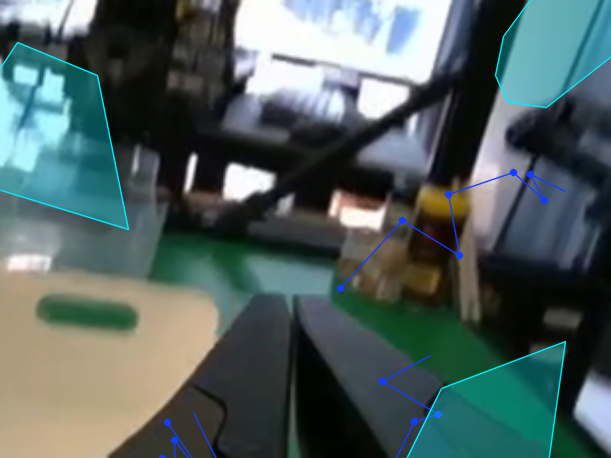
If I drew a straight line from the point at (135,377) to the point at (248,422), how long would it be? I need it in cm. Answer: 37.6
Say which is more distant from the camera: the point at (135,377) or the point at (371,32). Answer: point at (371,32)
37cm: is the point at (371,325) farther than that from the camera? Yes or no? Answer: yes
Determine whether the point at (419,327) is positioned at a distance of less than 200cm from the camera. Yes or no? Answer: yes
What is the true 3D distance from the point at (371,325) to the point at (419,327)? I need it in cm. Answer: 5.1
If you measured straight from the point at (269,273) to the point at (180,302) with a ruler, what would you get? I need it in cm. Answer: 32.6
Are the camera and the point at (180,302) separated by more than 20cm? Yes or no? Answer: yes
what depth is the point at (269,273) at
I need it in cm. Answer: 74.0
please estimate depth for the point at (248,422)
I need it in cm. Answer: 6.8
